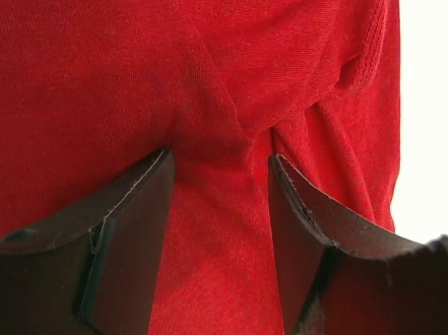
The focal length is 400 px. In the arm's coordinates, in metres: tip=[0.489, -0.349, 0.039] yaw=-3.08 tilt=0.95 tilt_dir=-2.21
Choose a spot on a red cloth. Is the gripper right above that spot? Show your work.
Red cloth: at (214, 102)
Going straight down, the gripper lands at: (214, 156)
Offset right in the image ~ -0.005 m
Offset up in the image ~ 0.022 m
Image right, in the arm's axes = (cos(yaw), sin(yaw)) = (cos(-3.08), sin(-3.08)) = (-0.998, -0.062)
Image up, in the arm's axes = (-sin(yaw), cos(yaw)) = (0.062, -0.998)
Move = offset right * image right + offset up * image up = -0.005 * (-0.998, -0.062) + 0.022 * (0.062, -0.998) = (0.006, -0.022) m
Target = tip + move = (0.489, -0.349) + (0.006, -0.022) = (0.495, -0.371) m
Distance to move = sqrt(0.006**2 + (-0.022)**2) = 0.023 m
Lined up (within 0.02 m)? 0.023 >= 0.02, so no
